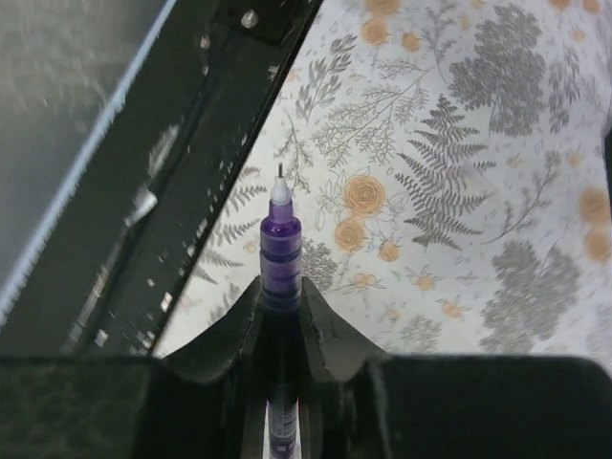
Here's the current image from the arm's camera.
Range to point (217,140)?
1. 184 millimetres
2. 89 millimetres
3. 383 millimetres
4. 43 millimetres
3.
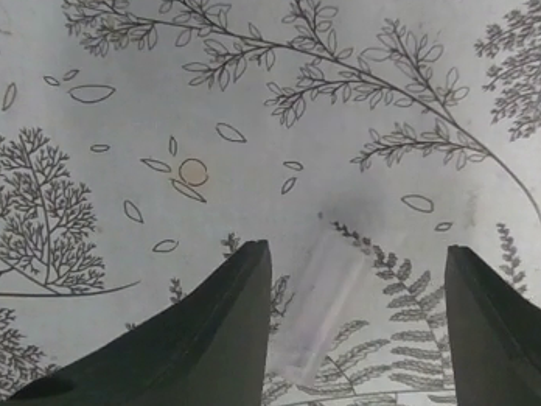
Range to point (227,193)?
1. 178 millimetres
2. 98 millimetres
1.
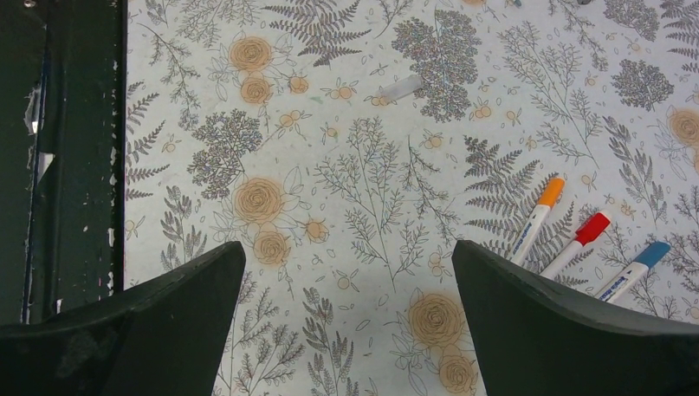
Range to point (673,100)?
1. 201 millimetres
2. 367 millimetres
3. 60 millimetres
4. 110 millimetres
2.
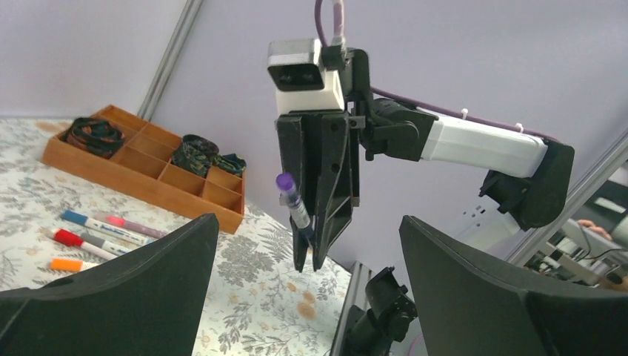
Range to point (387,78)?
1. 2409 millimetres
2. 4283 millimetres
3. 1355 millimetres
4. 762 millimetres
4.
